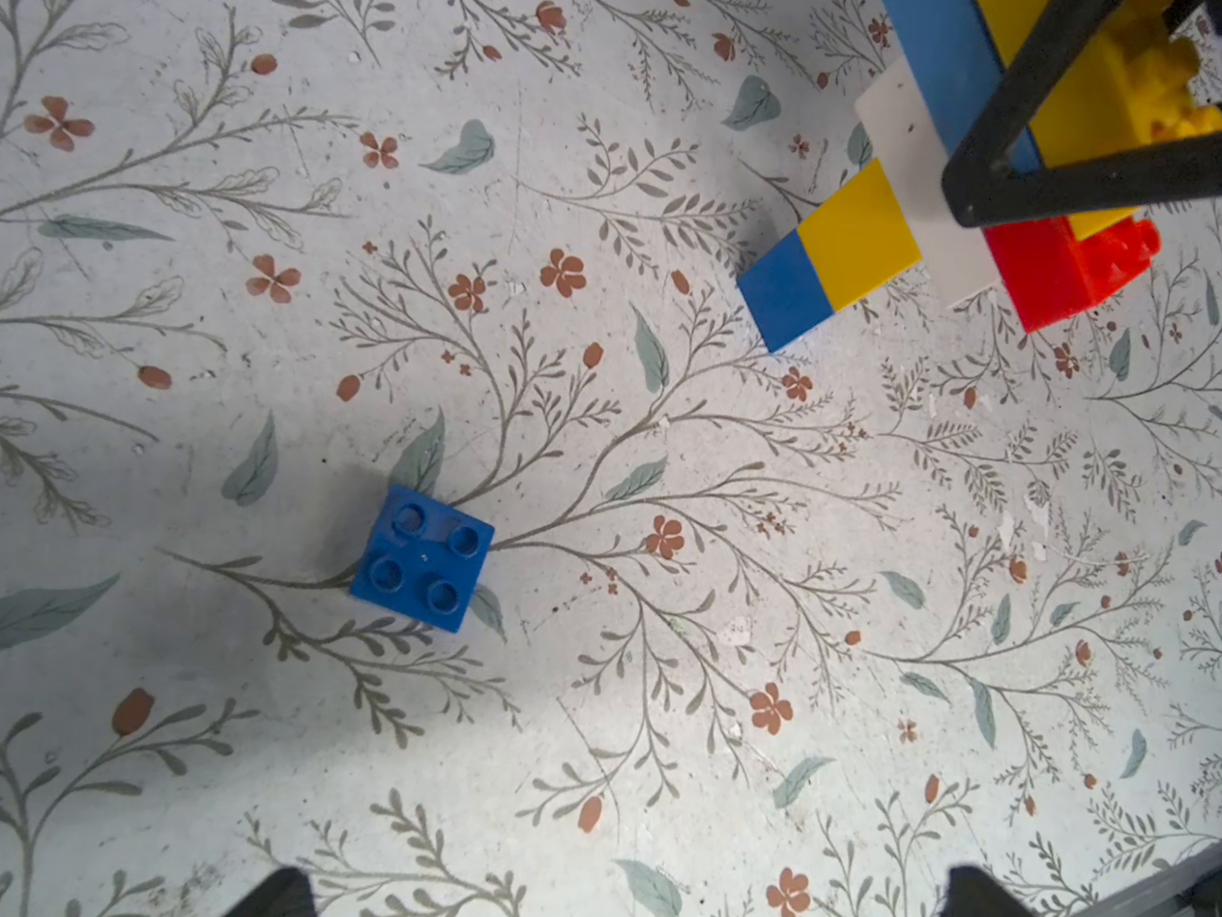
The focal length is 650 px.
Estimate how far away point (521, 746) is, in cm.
20.8
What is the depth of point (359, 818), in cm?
18.7
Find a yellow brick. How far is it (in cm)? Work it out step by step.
Location: (858, 238)
Edge pixels: (835, 192), (879, 286)
Size in the image = √((879 − 835)² + (286 − 192)²) = 104 px
Physical size ≈ 3.2 cm
Distance from the camera = focal length × physical size / size in the image = 650 × 3.2 / 104 = 20.0 cm
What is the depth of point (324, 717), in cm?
18.6
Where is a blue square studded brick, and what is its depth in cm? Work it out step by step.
Location: (421, 569)
Edge pixels: (371, 539), (476, 580)
Size in the image = √((476 − 371)² + (580 − 539)²) = 113 px
Physical size ≈ 3.1 cm
Distance from the camera = focal length × physical size / size in the image = 650 × 3.1 / 113 = 17.8 cm
